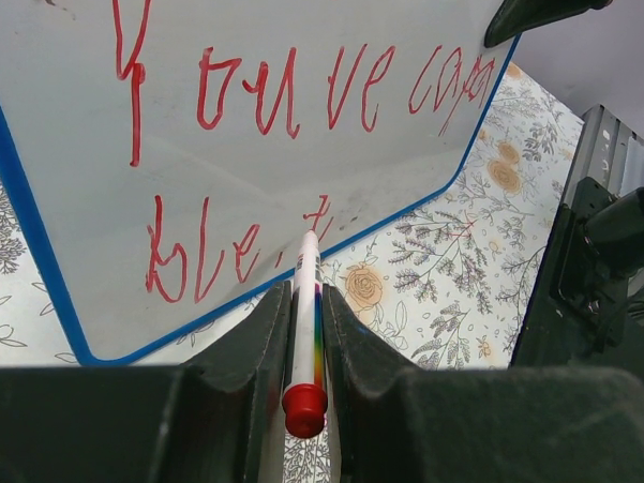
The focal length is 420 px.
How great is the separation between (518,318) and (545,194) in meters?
0.17

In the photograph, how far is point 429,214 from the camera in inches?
13.22

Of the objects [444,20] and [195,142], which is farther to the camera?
[444,20]

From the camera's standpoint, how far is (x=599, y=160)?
517mm

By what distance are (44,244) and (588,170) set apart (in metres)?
0.54

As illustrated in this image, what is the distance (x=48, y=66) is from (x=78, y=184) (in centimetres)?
3.5

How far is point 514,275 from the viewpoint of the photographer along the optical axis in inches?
13.47

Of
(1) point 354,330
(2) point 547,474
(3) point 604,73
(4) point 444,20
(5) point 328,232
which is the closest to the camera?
(2) point 547,474

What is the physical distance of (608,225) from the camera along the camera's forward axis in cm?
37.9

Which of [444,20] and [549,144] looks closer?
[444,20]

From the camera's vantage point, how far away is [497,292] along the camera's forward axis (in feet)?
1.06

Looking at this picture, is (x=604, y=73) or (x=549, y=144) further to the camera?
(x=604, y=73)

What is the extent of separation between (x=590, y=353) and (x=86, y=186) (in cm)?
36.9

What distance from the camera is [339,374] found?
0.07 meters

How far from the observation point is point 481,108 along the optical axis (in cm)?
30.5

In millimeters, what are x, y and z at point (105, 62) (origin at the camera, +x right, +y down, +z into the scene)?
(-58, -48, 110)

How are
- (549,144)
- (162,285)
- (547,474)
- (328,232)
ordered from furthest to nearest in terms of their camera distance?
(549,144) > (328,232) > (162,285) > (547,474)

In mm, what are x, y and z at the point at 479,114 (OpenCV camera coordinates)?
(115, -93, 307)

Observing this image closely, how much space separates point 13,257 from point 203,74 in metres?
0.14

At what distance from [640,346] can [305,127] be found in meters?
0.36

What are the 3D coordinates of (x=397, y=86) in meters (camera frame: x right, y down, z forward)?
(0.038, -0.078, 0.213)

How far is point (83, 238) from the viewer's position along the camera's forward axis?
137 millimetres

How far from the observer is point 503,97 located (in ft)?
1.61
